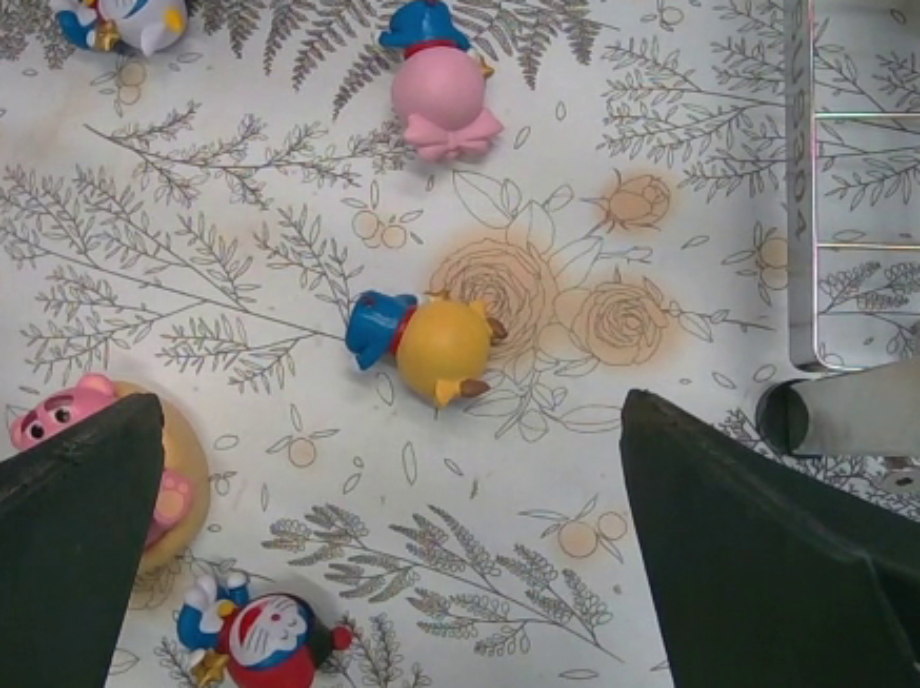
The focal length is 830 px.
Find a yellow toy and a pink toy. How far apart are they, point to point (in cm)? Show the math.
Yellow toy: at (443, 339), depth ~ 23.7 cm
Pink toy: at (443, 81), depth ~ 25.3 cm
Offset across the image ~ 7.8 cm
Depth offset = 25.3 - 23.7 = 1.6 cm
Distance = sqrt(offset across the image**2 + depth offset**2) = sqrt(7.8**2 + 1.6**2) = 8.0 cm
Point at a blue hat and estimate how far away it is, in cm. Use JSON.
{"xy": [424, 22], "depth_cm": 26.2}
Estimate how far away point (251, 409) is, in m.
0.269
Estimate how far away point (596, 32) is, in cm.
27.4
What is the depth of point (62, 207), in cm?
29.3
